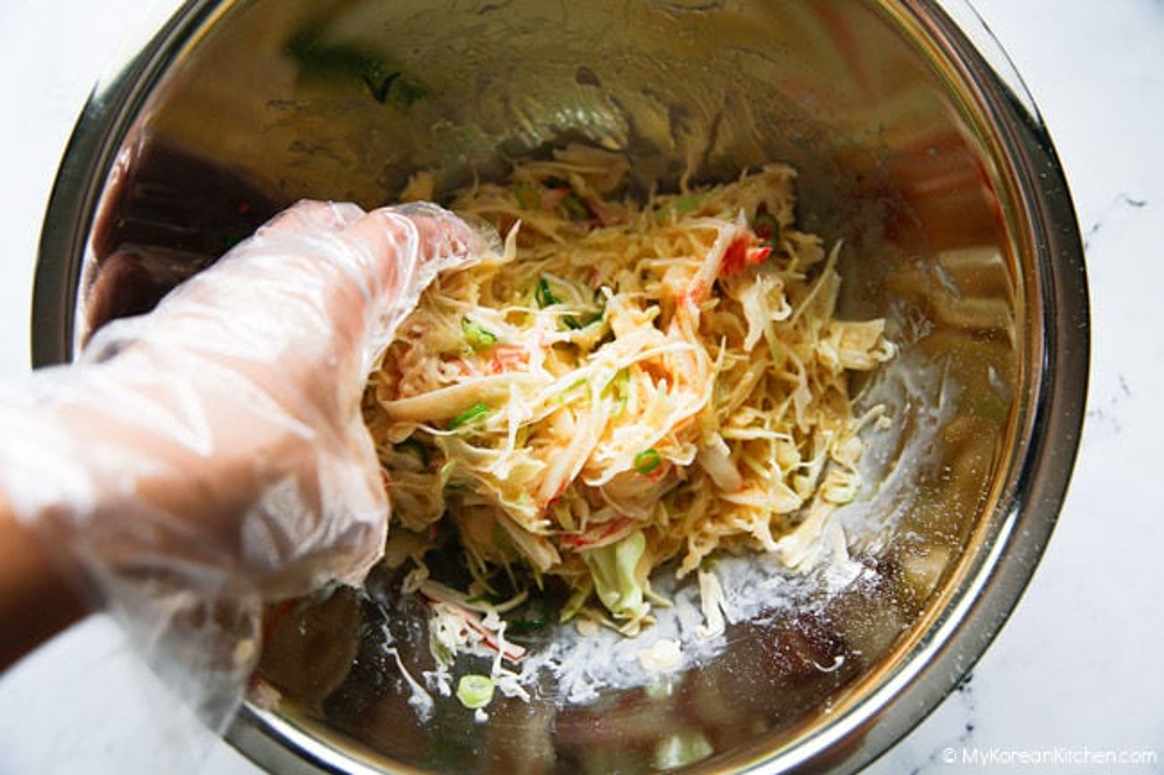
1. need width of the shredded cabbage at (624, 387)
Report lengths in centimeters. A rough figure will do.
15 centimeters
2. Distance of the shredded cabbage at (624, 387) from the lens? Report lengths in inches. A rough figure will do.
17 inches
